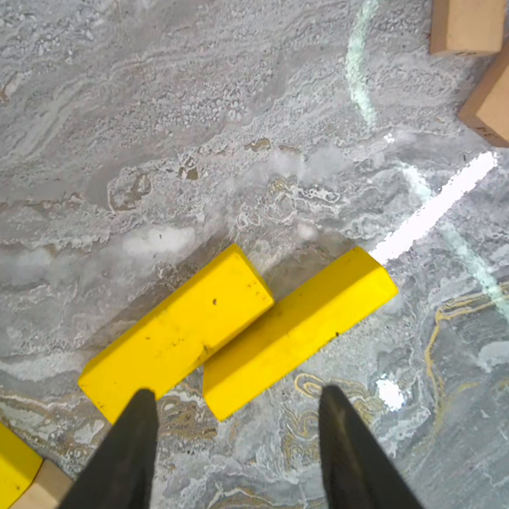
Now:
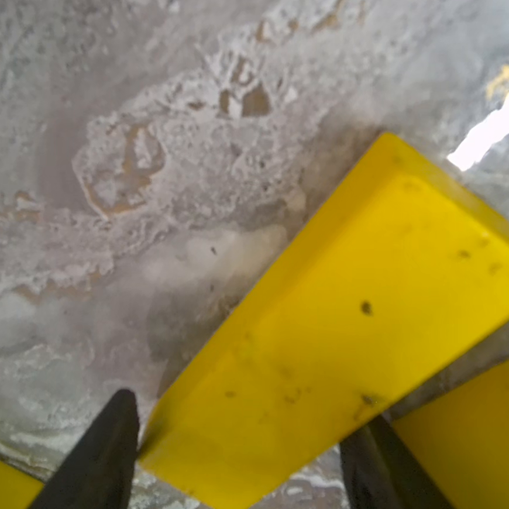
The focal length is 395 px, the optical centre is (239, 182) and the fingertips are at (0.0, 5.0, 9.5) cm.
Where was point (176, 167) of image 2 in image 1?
[154, 194]
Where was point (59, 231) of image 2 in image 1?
[87, 216]
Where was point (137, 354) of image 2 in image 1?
[102, 295]
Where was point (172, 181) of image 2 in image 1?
[150, 199]
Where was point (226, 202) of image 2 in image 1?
[171, 213]
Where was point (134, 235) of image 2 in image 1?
[124, 223]
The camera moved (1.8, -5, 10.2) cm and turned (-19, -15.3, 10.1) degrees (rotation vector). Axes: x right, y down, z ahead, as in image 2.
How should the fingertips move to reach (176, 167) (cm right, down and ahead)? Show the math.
Match in image 1: (154, 194)
Lens distortion: small
With the camera's turn undone = (154, 194) rotated by (19, 15.3, -10.1) degrees = (252, 66)
Disparity in y = 66 - 167 = -101 px
Pixels from centre = 66 - 182 = -116 px
Depth = (focal length * move down - pixels from centre * move ahead) / disparity = (395 * (-5) - (-116) * 10.2) / (-101) = (-1975 - (-1183.2)) / (-101) = -791.8 / (-101) = 7.8 cm
Right of the camera = (x - centre x) * depth / focal length = (176 - 239) * 7.8 / 395 = -1.2 cm
Down from the camera = (y - centre y) * depth / focal length = (167 - 182) * 7.8 / 395 = -0.3 cm
From the fingertips = (right, down, depth) - fingertips = (-1.2, -0.3, 7.8) - (0.0, 5.0, 9.5) = (-1.2, -5.3, -1.7) cm
Between the fingers? no
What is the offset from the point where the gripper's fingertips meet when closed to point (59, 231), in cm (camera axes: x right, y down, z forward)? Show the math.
Match in image 1: (87, 216)
Lens distortion: small
With the camera's turn undone = (87, 216) rotated by (19, 15.3, -10.1) degrees = (194, 101)
Disparity in x = 194 - 59 = 135 px
Pixels from centre = 194 - 239 = -45 px
Depth = (focal length * move right - pixels from centre * move ahead) / disparity = (395 * 1.8 - (-45) * 10.2) / 135 = (711 - (-459)) / 135 = 1170 / 135 = 8.7 cm
Right of the camera = (x - centre x) * depth / focal length = (59 - 239) * 8.7 / 395 = -4.0 cm
Down from the camera = (y - centre y) * depth / focal length = (231 - 182) * 8.7 / 395 = 1.1 cm
From the fingertips = (right, down, depth) - fingertips = (-4.0, 1.1, 8.7) - (0.0, 5.0, 9.5) = (-4.0, -3.9, -0.8) cm
Between the fingers? no
